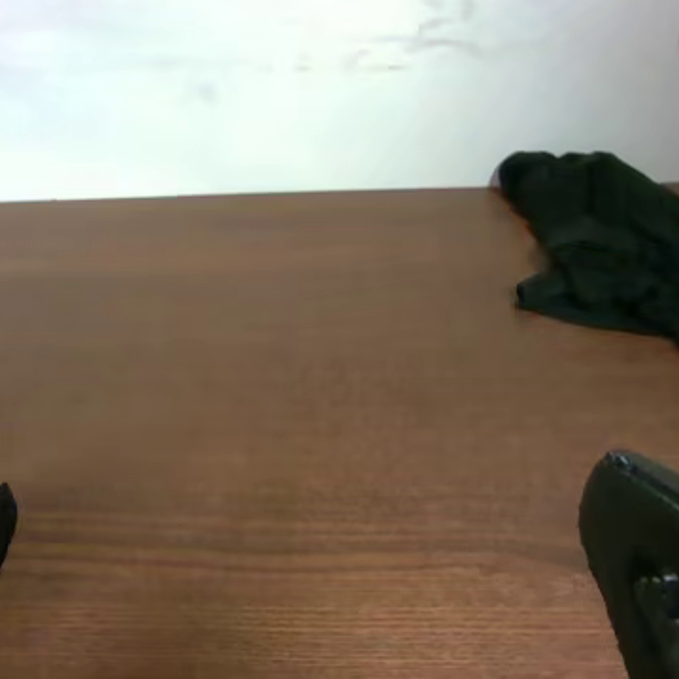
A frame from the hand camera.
What advance is still needed to bring the fingertips level with the black garment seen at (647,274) (inches)? Return JSON. -> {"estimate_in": 13.3}
Looking at the image, is the black garment situated on the gripper's left or right? Return JSON. -> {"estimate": "right"}
